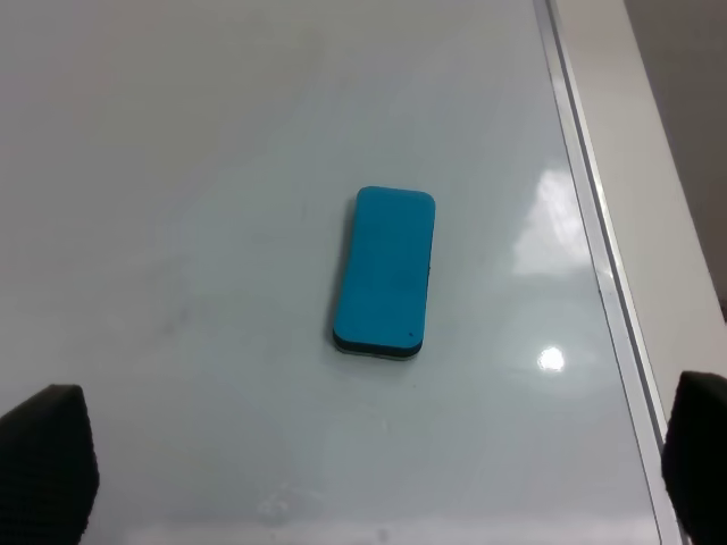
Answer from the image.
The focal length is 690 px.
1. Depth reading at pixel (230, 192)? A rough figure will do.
44 cm.
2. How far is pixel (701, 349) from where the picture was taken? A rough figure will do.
40 cm.
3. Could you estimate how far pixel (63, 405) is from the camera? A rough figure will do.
11 cm.
